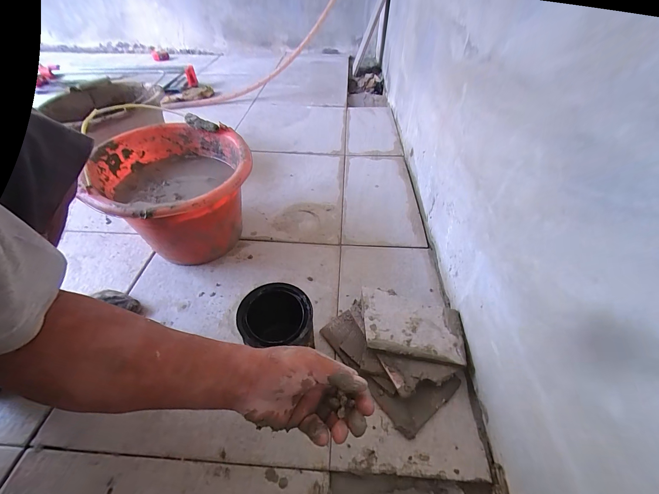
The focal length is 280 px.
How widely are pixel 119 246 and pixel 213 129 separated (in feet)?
1.10

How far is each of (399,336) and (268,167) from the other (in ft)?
2.13

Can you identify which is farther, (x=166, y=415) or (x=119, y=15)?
(x=119, y=15)

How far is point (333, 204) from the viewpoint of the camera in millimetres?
752

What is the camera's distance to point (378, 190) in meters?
0.82

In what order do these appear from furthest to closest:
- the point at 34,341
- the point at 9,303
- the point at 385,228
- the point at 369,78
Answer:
the point at 369,78 > the point at 385,228 > the point at 34,341 > the point at 9,303

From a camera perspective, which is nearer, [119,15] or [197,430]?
[197,430]

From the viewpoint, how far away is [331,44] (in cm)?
194.7

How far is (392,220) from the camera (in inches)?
27.90

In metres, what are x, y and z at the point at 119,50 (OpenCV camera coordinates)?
(-1.459, -1.363, 1.962)

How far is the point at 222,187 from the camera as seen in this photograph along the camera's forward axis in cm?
45.7

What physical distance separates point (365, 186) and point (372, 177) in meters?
0.07

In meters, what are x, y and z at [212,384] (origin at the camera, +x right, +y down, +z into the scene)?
(-0.107, 0.125, 0.259)

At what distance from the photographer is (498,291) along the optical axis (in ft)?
1.17

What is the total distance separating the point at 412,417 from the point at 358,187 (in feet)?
1.93

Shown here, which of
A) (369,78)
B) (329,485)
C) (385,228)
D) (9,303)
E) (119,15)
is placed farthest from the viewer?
(119,15)

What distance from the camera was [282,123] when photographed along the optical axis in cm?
107.0

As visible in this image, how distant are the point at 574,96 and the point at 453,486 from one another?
1.482ft

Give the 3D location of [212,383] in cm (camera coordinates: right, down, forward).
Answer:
(-10.7, 12.5, 25.9)

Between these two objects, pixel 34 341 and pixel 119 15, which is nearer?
pixel 34 341

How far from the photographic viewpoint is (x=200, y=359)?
0.26 meters

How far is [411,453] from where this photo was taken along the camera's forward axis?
14.58 inches

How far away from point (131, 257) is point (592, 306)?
737mm
